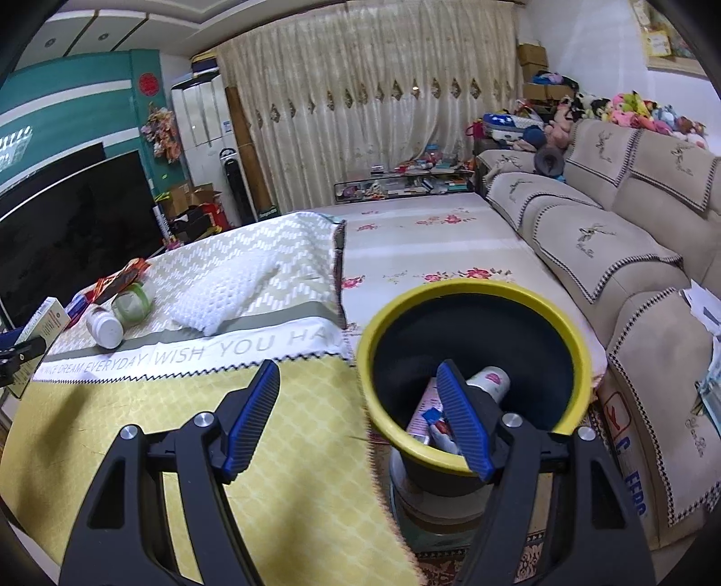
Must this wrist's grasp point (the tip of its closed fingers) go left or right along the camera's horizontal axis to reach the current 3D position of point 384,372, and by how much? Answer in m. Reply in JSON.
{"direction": "right", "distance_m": 0.029}

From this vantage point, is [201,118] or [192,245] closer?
[192,245]

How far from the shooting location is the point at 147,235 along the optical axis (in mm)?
1572

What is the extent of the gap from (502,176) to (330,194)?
172.7 centimetres

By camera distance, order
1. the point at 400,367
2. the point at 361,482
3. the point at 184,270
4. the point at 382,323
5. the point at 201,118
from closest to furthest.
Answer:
1. the point at 361,482
2. the point at 382,323
3. the point at 400,367
4. the point at 184,270
5. the point at 201,118

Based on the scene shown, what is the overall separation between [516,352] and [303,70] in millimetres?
2899

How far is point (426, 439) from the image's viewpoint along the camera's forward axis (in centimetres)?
31.0

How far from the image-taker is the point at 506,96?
1.894m

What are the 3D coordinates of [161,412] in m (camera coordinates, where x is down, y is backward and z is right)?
(0.096, -0.171, -0.161)

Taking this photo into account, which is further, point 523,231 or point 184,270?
point 523,231

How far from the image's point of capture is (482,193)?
2019 millimetres

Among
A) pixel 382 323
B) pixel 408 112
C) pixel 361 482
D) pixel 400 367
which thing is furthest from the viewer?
pixel 408 112

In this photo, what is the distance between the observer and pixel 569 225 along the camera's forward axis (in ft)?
2.867

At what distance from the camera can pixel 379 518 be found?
10.9 centimetres

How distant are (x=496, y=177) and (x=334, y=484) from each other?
203.3 centimetres

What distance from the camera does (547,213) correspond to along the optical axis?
1032mm

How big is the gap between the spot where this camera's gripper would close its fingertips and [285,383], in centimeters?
8.2

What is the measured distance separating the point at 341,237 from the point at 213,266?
23.5 cm

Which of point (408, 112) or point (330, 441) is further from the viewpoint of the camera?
point (408, 112)

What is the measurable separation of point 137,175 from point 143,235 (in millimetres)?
461

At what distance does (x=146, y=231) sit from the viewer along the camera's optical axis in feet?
5.129

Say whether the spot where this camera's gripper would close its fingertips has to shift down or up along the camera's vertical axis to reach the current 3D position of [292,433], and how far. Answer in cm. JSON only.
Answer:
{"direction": "down", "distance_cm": 4.9}

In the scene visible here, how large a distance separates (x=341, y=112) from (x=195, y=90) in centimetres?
145.3

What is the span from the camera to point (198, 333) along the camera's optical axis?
0.252m

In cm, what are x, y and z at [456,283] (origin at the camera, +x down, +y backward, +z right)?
(-1.4, -31.8, 11.9)

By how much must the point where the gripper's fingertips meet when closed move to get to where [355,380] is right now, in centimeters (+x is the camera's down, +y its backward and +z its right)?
(2.5, -6.6, -0.3)

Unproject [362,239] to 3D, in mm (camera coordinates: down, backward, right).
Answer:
(-343, -1674, 28)
